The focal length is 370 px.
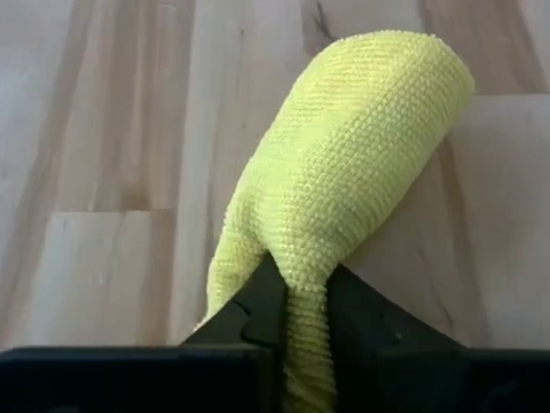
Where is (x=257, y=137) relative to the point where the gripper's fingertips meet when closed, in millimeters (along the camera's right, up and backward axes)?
(-15, 40, -1)

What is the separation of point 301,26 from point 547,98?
0.079 meters

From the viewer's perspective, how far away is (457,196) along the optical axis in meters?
0.105

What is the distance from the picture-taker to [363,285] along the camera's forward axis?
3.36 inches

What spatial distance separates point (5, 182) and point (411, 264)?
4.64 inches

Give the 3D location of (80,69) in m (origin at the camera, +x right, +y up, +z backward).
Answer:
(-0.062, 0.044, -0.118)

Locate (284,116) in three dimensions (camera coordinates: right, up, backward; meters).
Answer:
(0.003, 0.025, -0.105)

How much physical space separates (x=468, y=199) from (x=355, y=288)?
0.154ft

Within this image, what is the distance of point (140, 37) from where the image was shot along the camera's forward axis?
0.398 ft

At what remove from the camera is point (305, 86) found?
10.5 centimetres

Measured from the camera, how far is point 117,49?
0.120 metres

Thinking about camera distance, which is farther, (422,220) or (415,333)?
(422,220)

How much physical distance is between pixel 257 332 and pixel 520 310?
0.243 feet

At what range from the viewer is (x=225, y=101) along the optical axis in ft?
0.374

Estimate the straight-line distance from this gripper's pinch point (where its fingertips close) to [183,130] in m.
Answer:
0.056

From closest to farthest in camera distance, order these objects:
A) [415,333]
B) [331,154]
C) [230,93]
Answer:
1. [415,333]
2. [331,154]
3. [230,93]

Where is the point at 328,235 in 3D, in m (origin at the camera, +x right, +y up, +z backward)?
(0.013, -0.007, -0.088)

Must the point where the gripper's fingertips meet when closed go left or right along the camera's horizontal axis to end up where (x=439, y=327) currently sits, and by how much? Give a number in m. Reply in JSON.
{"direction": "right", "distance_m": 0.033}

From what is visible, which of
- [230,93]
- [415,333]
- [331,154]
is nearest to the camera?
[415,333]

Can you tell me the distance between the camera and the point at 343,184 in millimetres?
89

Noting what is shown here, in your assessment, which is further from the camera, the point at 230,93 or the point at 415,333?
the point at 230,93

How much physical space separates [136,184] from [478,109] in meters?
0.104

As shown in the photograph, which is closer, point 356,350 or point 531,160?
point 356,350

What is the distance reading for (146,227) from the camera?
102 millimetres

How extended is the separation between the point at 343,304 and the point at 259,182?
40 millimetres

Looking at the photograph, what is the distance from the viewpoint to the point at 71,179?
0.107 metres
